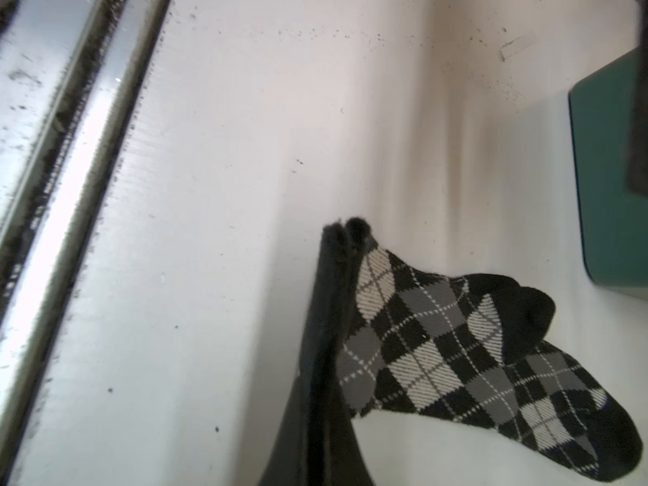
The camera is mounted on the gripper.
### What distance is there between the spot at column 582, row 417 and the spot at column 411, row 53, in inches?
11.2in

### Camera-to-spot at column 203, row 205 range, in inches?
4.9in

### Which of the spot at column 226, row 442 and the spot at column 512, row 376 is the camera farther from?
the spot at column 512, row 376

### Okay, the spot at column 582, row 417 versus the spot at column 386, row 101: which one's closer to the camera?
the spot at column 386, row 101

